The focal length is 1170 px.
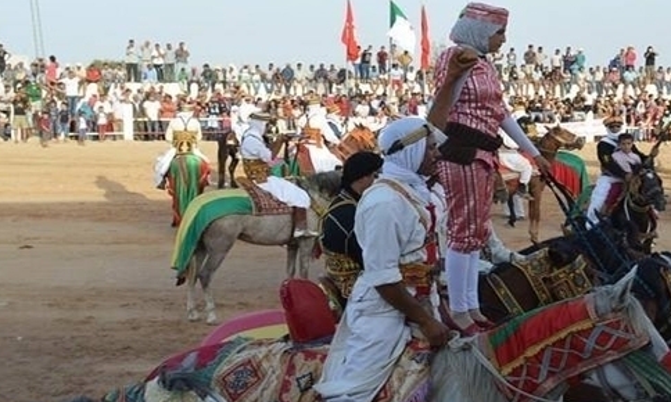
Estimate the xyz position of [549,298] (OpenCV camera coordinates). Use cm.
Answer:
(138, 63, 750)

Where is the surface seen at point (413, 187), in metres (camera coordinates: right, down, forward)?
(0.39, -0.07, 5.87)

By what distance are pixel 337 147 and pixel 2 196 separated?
368 inches

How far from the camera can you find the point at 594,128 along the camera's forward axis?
126ft

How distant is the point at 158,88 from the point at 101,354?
29.7m

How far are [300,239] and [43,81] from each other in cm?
2822

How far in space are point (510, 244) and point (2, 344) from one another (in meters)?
9.63

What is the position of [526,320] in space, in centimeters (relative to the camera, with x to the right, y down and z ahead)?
(94, 59, 576)

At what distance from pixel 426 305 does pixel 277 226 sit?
902cm

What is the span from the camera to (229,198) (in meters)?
14.7

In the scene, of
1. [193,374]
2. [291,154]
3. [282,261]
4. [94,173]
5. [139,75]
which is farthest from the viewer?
[139,75]

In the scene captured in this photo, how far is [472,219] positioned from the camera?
6.96 meters

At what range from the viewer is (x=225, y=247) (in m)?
14.7

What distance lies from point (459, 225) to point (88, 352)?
6.96 metres

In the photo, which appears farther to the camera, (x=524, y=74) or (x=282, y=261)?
(x=524, y=74)

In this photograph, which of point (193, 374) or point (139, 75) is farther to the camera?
point (139, 75)

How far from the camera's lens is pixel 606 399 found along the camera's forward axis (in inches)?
245

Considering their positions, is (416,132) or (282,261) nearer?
(416,132)

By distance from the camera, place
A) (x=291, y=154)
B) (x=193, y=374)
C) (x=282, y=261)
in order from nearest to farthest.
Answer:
(x=193, y=374) → (x=282, y=261) → (x=291, y=154)

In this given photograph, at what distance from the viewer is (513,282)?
757cm

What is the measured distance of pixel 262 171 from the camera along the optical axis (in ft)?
55.8

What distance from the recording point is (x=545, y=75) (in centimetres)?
4642

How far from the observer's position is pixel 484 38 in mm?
7056
